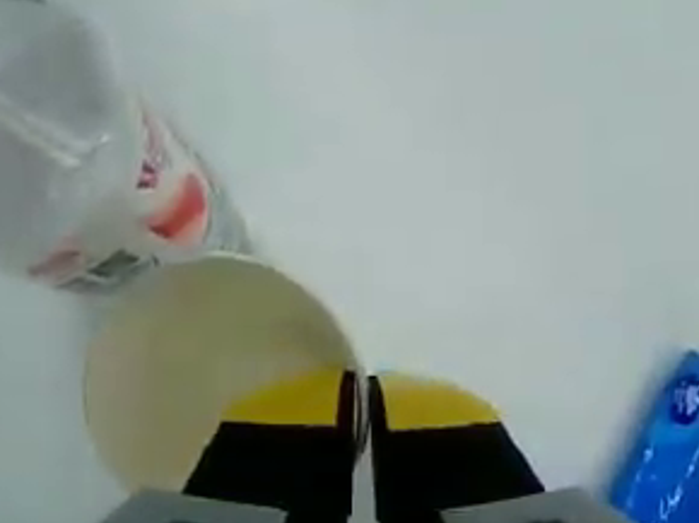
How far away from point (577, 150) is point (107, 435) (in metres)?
0.205

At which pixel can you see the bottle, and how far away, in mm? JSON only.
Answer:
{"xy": [27, 145], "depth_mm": 79}

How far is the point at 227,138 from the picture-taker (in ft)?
0.703

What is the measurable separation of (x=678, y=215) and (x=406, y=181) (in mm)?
125

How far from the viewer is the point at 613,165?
20.0cm

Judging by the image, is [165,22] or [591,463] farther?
[165,22]

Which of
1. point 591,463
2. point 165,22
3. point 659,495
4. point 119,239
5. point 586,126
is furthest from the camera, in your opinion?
point 165,22

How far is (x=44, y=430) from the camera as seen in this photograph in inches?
7.69

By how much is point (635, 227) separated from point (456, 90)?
0.100m

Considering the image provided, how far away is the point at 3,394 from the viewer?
199 mm

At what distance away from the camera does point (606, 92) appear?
8.10 inches

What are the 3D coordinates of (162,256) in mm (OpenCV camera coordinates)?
(-47, 0, 123)

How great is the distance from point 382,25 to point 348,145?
0.064 metres

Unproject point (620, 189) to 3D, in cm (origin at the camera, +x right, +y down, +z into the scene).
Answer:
(11.8, -2.7, 19.8)

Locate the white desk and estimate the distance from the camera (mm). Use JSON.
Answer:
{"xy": [594, 44], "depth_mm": 211}

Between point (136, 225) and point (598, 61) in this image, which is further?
point (598, 61)

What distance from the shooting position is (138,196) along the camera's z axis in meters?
0.102

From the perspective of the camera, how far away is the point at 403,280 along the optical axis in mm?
198

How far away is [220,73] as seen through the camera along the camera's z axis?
0.725 feet
